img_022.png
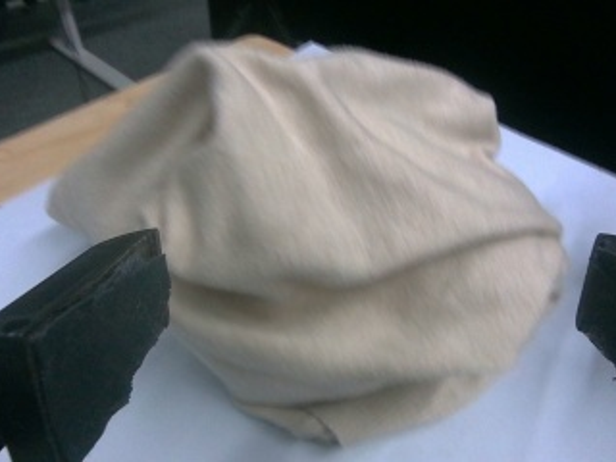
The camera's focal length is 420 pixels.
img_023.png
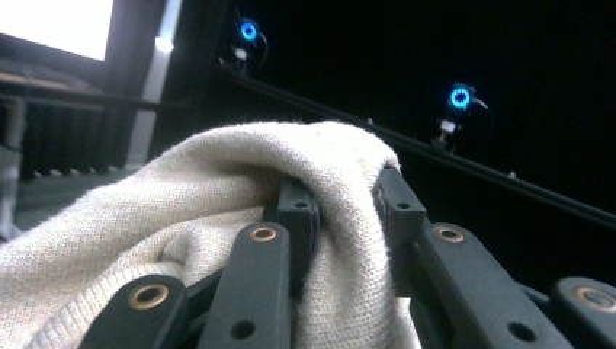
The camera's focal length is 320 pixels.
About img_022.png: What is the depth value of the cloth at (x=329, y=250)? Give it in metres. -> 0.164 m.
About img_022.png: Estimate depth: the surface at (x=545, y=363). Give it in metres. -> 0.274 m.
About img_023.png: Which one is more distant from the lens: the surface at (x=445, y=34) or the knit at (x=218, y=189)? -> The surface at (x=445, y=34).
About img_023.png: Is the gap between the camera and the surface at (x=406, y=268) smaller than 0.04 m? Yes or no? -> No.
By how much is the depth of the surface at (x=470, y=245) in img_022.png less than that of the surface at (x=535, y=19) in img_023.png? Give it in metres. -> 0.799 m.
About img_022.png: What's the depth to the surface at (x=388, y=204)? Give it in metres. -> 0.172 m.
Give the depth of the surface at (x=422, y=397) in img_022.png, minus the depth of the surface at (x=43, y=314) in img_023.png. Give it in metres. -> 0.145 m.
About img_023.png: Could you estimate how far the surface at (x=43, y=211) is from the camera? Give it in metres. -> 1.542 m.
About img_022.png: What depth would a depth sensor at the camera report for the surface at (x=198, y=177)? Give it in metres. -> 0.168 m.
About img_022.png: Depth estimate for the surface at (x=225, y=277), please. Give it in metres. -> 0.167 m.
